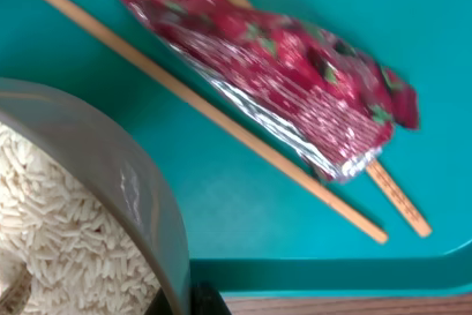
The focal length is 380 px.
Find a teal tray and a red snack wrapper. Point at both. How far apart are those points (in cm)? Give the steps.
Teal tray: at (448, 14), depth ≈ 15.8 cm
Red snack wrapper: at (309, 87), depth ≈ 15.0 cm
Offset in the image plane ≈ 7.1 cm
Depth offset = 15.8 − 15.0 = 0.8 cm
Straight-line distance = √(offset in the image plane² + depth offset²) = √(7.1² + 0.8²) = 7.1 cm
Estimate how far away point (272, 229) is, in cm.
20.4
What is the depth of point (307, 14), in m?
0.163
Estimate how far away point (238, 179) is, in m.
0.195
